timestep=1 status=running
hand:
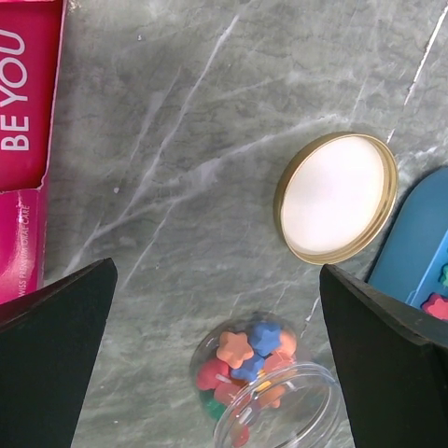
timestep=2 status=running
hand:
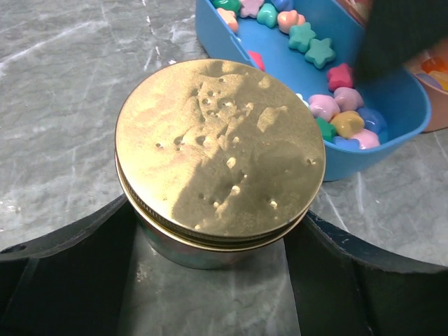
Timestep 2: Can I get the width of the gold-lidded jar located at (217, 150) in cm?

8.1 centimetres.

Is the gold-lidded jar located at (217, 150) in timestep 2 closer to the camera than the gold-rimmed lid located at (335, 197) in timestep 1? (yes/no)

Yes.

